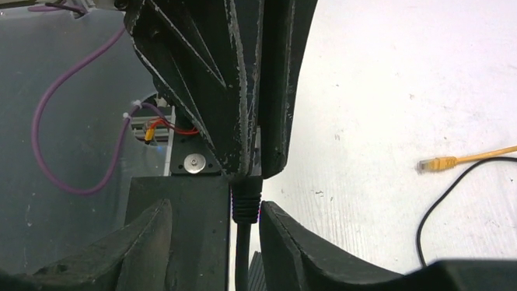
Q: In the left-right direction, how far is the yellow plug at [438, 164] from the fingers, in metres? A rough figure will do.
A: From here, 0.26 metres to the right.
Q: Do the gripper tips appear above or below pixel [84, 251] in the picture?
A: The gripper tips appear above pixel [84, 251] in the picture.
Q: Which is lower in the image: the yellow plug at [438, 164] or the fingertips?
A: The fingertips are lower in the image.
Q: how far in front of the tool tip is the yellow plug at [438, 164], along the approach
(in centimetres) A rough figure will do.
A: 17 centimetres or so.
